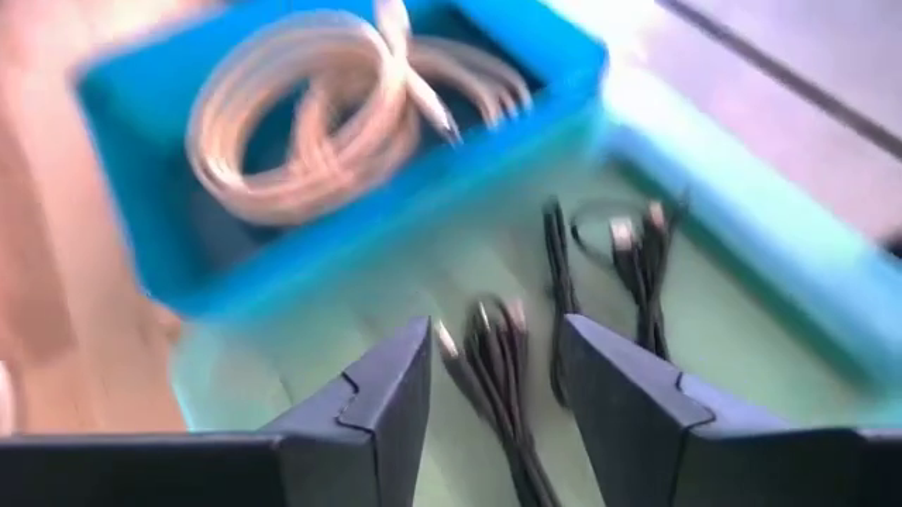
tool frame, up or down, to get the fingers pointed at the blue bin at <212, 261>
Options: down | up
down
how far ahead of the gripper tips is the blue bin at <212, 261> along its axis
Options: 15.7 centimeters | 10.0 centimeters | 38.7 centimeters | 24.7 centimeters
15.7 centimeters
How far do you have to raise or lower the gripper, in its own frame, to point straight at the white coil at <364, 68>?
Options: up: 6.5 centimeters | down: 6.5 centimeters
up: 6.5 centimeters
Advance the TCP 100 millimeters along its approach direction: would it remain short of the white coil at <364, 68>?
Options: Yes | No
Yes
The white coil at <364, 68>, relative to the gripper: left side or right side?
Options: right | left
left
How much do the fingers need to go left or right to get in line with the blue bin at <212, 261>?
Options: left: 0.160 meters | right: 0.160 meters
left: 0.160 meters
